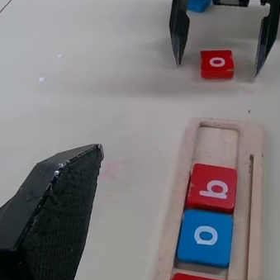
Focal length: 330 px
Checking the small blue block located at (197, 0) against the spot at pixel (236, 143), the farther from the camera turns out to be the small blue block located at (197, 0).
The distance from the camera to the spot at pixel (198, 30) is 331 mm.
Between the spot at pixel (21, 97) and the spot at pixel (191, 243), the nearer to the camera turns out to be the spot at pixel (191, 243).
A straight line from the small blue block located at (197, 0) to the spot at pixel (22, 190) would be 328 mm long.
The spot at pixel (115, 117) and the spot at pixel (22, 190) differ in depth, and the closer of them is the spot at pixel (22, 190).
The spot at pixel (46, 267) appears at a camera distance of 70 mm.
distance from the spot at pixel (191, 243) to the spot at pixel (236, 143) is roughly 86 mm
